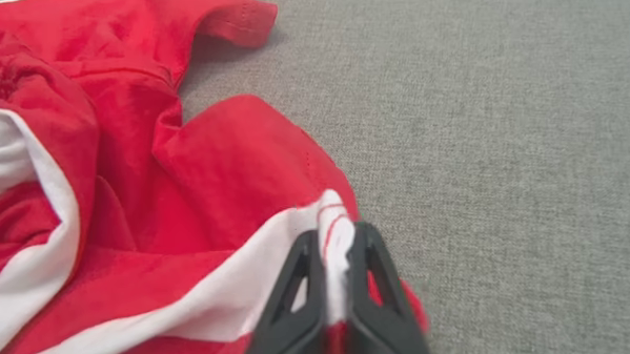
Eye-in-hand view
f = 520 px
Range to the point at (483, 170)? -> 0.182 m.
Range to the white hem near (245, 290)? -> 0.120 m.
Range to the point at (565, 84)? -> 0.206 m.
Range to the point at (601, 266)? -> 0.151 m.
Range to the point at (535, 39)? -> 0.229 m.
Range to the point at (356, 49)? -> 0.242 m.
